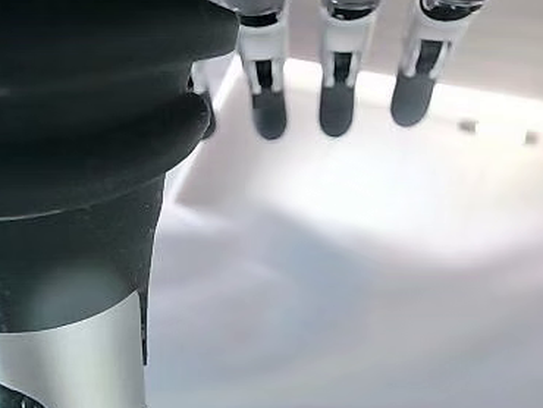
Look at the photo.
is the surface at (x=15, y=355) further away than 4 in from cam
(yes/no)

no

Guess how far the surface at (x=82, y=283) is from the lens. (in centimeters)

about 6.6 cm

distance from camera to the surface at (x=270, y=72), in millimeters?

about 168 mm

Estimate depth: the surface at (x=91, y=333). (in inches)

about 2.8 in

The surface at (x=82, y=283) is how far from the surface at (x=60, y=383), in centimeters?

about 2.0 cm

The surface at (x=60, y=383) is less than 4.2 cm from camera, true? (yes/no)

no

